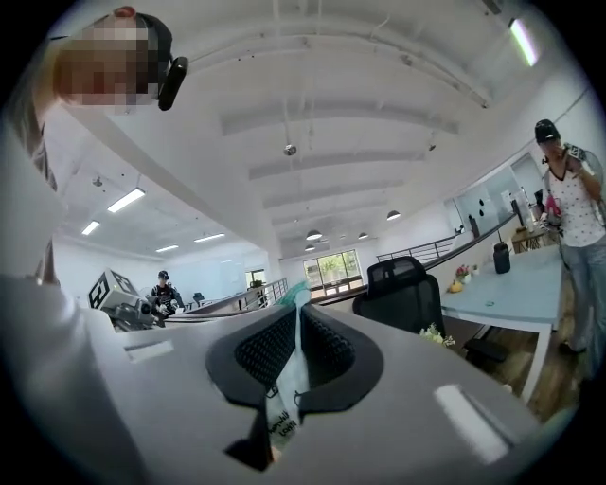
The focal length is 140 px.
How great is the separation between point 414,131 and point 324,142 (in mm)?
2462

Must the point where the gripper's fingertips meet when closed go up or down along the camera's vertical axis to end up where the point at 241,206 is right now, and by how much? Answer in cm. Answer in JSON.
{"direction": "up", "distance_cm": 69.9}

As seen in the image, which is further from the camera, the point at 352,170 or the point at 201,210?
the point at 352,170

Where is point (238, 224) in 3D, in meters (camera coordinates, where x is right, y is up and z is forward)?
(-1.206, 0.242, 2.581)

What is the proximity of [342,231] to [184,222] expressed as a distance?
710.8cm

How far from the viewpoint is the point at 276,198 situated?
4.708 metres

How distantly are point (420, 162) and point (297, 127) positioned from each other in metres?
4.585

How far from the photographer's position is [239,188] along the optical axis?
9.618ft

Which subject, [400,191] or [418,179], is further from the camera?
[400,191]

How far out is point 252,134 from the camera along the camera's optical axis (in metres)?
2.283

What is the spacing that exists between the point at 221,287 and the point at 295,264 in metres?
3.650

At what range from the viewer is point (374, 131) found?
2.667 meters

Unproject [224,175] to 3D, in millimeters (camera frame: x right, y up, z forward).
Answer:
(-1322, 1052, 2185)

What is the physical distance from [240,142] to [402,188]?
6.187 metres

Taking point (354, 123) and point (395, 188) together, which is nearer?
point (354, 123)

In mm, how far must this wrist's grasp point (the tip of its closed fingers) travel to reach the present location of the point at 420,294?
906

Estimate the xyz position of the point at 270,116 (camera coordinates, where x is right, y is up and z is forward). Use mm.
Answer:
(-526, 2030, 1956)

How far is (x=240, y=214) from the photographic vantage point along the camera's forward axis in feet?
9.234

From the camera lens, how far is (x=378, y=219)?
269.10 inches

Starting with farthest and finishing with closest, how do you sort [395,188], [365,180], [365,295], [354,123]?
1. [395,188]
2. [365,180]
3. [354,123]
4. [365,295]

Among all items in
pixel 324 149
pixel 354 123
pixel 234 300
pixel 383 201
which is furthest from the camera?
pixel 383 201

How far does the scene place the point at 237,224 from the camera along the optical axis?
252.6 centimetres

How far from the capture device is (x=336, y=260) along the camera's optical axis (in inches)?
283.04

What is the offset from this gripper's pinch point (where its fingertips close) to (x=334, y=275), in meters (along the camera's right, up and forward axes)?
(1.685, -1.901, 6.927)

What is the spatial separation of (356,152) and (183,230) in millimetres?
6808

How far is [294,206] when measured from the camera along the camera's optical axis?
5206 millimetres

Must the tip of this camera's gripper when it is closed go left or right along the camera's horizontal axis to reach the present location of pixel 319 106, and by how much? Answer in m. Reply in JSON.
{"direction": "right", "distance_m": 0.318}
